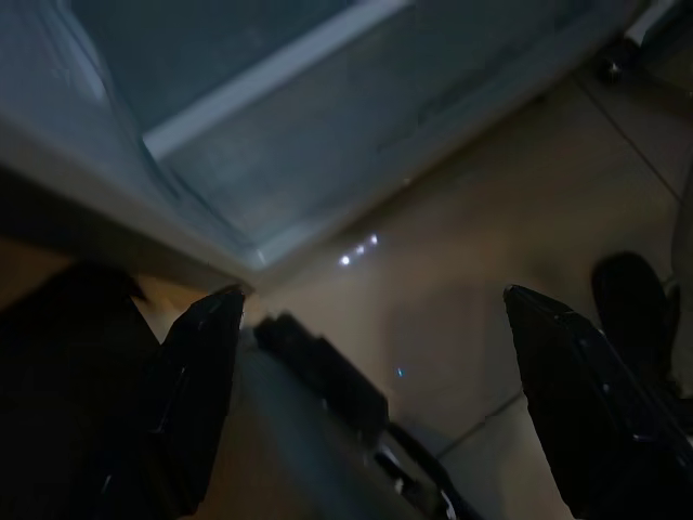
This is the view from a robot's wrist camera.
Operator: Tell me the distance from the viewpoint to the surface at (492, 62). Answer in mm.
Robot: 395
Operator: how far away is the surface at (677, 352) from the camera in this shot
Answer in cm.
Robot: 42.6
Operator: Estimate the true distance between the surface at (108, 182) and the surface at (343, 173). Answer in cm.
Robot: 25.8
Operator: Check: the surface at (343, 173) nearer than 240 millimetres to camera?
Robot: No
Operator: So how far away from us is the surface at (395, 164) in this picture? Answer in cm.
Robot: 43.6
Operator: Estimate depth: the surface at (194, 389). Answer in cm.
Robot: 7.7
